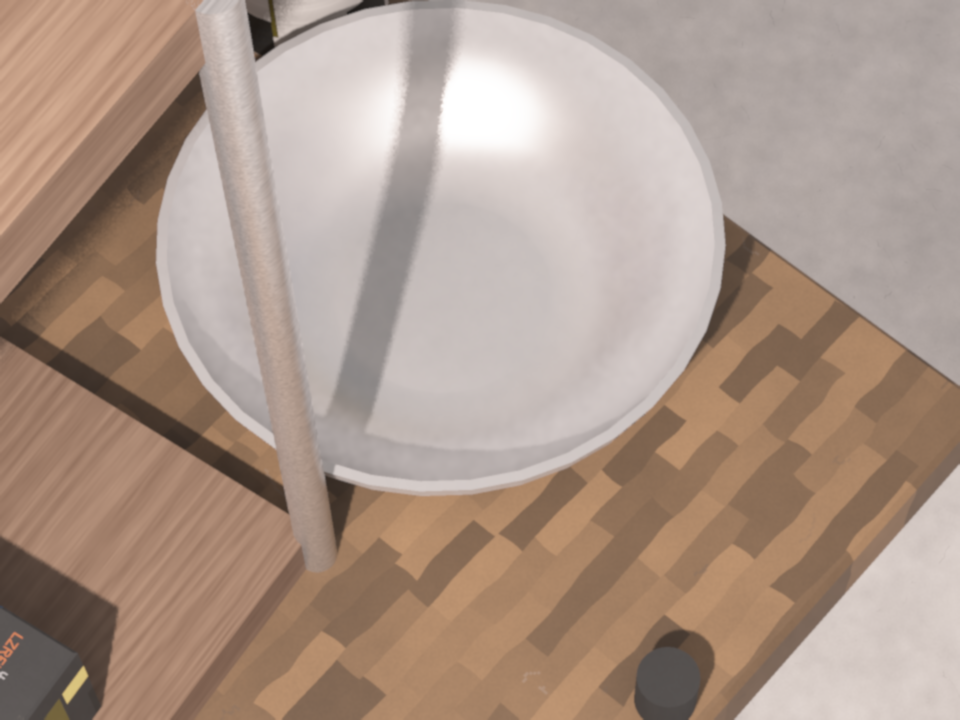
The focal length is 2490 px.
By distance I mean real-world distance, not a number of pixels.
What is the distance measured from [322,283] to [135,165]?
74mm

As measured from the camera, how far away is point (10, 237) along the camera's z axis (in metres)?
0.45

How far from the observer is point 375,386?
726mm

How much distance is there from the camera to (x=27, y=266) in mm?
459

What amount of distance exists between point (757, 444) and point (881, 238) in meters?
0.98

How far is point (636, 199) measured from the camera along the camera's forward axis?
0.74 m

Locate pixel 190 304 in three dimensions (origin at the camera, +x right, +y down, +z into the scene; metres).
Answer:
(-0.083, -0.016, 0.710)

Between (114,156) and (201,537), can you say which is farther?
(201,537)

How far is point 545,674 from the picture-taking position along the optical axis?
2.258 feet

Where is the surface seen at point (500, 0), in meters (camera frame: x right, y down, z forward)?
(0.015, -0.256, 1.775)

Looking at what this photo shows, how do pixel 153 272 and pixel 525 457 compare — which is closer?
pixel 525 457

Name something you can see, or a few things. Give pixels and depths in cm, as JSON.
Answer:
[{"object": "bowl", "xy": [457, 245], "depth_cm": 74.8}]

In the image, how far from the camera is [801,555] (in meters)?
0.70

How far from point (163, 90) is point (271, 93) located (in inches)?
10.69

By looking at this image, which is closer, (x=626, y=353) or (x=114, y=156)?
(x=114, y=156)

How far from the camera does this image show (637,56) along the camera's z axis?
1751 millimetres

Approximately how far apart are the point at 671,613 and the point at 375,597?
83 millimetres

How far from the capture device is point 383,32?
29.41 inches
